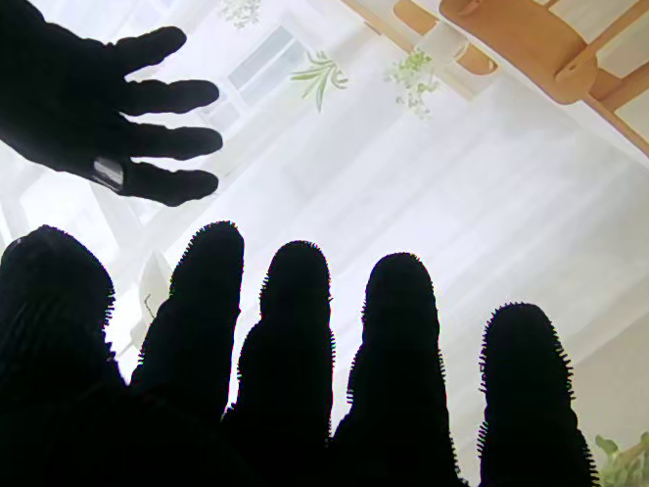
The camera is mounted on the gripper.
range offset the spot at (520, 130) behind the spot at (85, 106)	19.4 centimetres
range offset the spot at (25, 213) behind the spot at (314, 203)	20.4 centimetres
the spot at (611, 50) depth (from camera)	47.1 centimetres
the spot at (605, 63) distance from lens	47.0 centimetres
Euclidean the spot at (520, 130)–the spot at (85, 106)	36.6 centimetres
